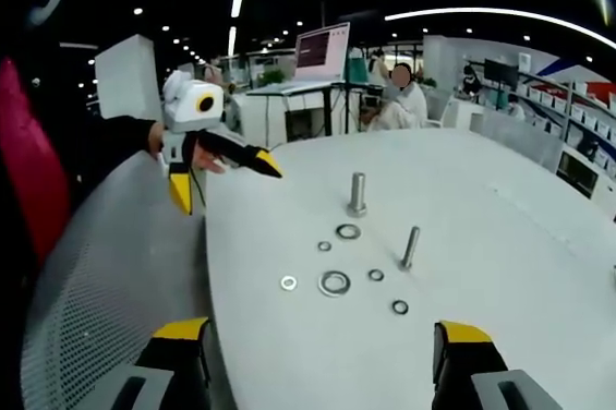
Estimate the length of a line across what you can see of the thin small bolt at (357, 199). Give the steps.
Physical size: about 6.6 cm
Edge pixels: (357, 172), (357, 216)
Apparent size = 216 - 172 = 44 px
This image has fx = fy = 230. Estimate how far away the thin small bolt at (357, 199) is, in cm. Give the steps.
Distance = focal length * physical size / apparent size = 230 * 6.6 / 44 = 34.5 cm
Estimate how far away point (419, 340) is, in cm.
18.5
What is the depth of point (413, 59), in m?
3.419
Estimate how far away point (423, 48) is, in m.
3.169
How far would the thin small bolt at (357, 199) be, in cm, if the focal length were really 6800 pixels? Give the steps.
Distance = focal length * physical size / apparent size = 6800 * 6.6 / 44 = 1020.0 cm
